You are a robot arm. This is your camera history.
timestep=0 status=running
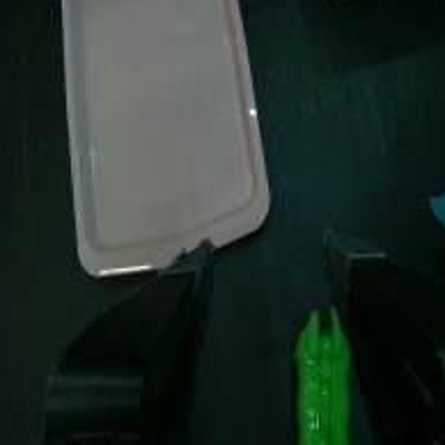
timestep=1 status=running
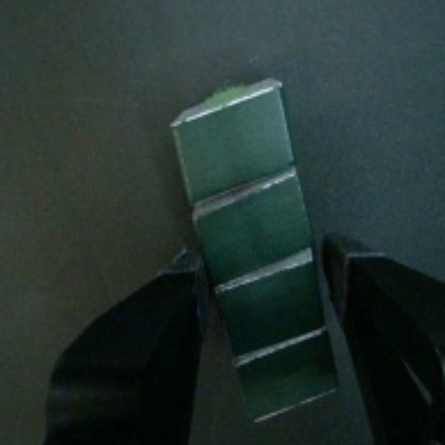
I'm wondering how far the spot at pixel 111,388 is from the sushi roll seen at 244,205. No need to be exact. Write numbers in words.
Six centimetres
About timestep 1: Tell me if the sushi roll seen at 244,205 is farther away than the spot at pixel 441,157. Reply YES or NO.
NO
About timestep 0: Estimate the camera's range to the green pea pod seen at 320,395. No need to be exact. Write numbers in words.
Twenty-three centimetres
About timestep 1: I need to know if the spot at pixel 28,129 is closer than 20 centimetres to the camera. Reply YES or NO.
YES
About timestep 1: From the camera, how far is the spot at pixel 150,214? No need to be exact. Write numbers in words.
Seventeen centimetres
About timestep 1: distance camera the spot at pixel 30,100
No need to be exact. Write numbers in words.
Sixteen centimetres
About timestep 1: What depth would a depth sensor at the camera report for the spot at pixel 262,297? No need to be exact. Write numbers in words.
Thirteen centimetres
